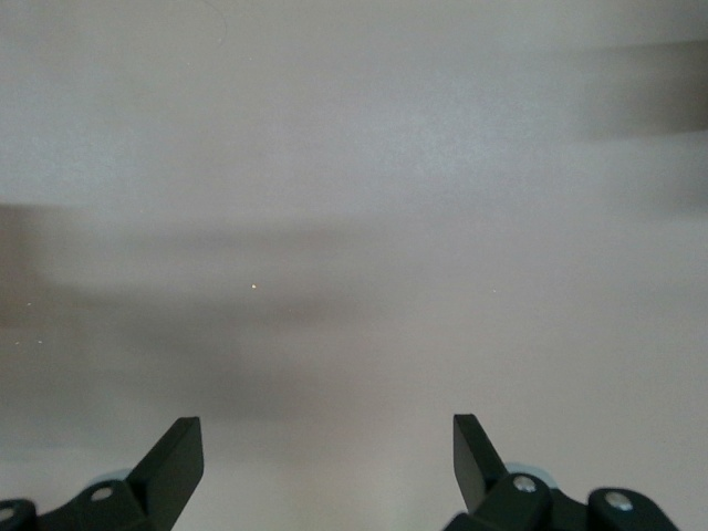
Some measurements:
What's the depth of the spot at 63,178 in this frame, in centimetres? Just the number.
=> 54.2
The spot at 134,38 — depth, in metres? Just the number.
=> 0.506
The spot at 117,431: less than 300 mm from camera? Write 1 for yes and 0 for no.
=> 0
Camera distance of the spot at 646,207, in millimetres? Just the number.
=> 523
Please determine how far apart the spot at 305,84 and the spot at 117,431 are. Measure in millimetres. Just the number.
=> 547
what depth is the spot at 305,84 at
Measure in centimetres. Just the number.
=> 51.0
